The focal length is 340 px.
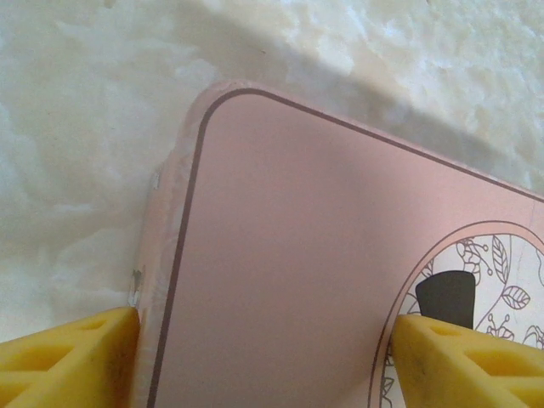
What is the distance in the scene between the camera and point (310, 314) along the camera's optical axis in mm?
82

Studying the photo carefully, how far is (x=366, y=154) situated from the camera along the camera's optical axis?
9.1cm

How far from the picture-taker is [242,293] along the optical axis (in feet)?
0.25

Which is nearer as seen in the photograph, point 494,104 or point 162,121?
point 162,121

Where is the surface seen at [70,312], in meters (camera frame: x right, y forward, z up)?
(-0.080, 0.134, -0.043)

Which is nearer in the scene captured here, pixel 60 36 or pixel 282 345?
pixel 282 345

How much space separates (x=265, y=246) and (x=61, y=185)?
0.341 ft

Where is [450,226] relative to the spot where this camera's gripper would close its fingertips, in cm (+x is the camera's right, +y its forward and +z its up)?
(5.8, 1.2, 2.8)

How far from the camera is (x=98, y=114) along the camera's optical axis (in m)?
0.14

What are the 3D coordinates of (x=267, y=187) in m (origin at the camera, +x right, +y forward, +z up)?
(0.000, 0.078, 0.005)

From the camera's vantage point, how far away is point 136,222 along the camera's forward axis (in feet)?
0.48

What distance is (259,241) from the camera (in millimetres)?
77

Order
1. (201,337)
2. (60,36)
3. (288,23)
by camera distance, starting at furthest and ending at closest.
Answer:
1. (288,23)
2. (60,36)
3. (201,337)

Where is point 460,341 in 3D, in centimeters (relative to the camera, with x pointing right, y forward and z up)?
(4.3, 7.3, -3.0)

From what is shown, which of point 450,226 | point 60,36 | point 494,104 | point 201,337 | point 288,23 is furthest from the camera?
point 494,104

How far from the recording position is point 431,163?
10.3 centimetres

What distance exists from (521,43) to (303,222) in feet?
1.13

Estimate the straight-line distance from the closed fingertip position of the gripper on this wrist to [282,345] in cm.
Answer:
1.5

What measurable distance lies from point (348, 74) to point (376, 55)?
0.099 feet

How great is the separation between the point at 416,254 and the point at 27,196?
0.14 m

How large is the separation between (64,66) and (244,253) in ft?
0.41

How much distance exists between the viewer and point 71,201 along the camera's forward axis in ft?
0.45

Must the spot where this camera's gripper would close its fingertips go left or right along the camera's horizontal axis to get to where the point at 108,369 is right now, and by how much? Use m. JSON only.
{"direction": "left", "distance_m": 0.036}

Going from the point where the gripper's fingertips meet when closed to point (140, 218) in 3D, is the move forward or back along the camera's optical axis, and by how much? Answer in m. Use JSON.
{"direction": "forward", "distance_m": 0.055}

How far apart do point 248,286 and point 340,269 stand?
1.00 inches

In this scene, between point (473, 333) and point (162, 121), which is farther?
point (162, 121)

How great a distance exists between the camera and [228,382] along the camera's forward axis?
7.3 cm
